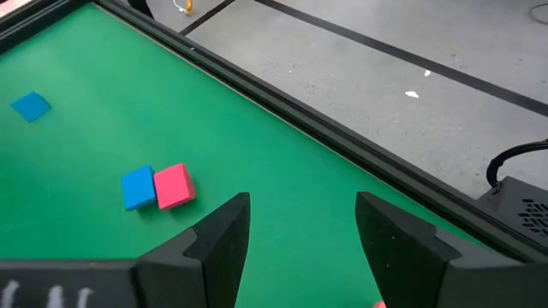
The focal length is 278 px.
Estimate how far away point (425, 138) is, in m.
1.214
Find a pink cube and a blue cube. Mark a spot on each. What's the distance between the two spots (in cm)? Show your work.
Pink cube: pixel (174, 186), depth ≈ 25.5 cm
Blue cube: pixel (137, 188), depth ≈ 26.1 cm
Offset in the image plane ≈ 3.8 cm
Depth offset = 26.1 − 25.5 = 0.6 cm
Straight-line distance = √(offset in the image plane² + depth offset²) = √(3.8² + 0.6²) = 3.8 cm
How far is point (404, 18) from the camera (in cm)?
163.7
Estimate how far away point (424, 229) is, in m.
0.072
